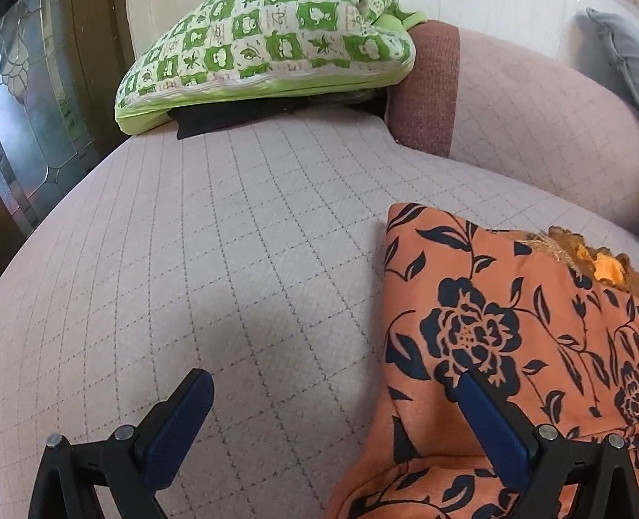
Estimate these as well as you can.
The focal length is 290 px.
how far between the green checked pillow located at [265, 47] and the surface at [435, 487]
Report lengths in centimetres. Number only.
42.7
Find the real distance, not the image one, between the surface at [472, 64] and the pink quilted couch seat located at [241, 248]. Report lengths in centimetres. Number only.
41.8
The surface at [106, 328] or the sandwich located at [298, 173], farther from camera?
Not visible.
